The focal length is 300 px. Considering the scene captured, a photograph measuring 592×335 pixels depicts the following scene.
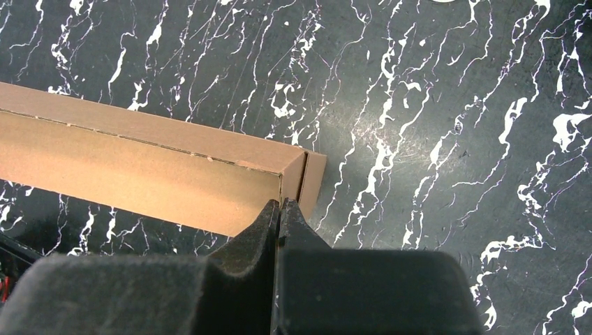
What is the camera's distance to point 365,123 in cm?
34.6

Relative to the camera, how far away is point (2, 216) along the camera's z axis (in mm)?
434

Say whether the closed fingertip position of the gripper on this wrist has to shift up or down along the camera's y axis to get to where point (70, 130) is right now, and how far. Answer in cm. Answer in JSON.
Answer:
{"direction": "up", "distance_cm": 4.3}

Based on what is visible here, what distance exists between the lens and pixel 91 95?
1.312 ft

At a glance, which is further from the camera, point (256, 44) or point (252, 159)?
point (256, 44)

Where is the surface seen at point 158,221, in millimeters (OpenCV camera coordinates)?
(-181, 67, 395)

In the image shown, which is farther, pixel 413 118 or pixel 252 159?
pixel 413 118

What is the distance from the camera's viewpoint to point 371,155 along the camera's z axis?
34.7cm

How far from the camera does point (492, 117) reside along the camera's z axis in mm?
324

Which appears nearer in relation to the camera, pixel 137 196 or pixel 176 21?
pixel 137 196

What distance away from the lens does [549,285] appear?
32.5cm

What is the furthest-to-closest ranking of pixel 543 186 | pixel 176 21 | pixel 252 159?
1. pixel 176 21
2. pixel 543 186
3. pixel 252 159

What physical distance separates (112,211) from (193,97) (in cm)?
19.2

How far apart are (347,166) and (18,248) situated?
488mm

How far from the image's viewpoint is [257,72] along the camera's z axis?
36.3cm

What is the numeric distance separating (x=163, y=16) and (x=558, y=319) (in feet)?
1.898

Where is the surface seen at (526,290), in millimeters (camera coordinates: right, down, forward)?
(252, 132, 329)

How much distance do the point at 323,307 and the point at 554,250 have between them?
408 mm

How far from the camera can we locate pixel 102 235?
1.344 feet

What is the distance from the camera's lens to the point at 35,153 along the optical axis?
19.9cm

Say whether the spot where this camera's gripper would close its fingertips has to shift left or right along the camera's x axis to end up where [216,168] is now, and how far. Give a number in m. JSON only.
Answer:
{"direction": "left", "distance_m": 0.039}

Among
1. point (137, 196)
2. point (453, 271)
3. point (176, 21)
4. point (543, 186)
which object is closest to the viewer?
point (453, 271)

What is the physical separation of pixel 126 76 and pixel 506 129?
459mm

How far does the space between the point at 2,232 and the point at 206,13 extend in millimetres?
430

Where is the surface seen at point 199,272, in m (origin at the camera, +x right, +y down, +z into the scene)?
(-0.011, 0.012, 0.035)

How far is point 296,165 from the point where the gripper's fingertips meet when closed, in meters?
0.050

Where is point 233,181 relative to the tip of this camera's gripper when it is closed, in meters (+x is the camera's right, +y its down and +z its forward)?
(-0.030, -0.011, 0.030)
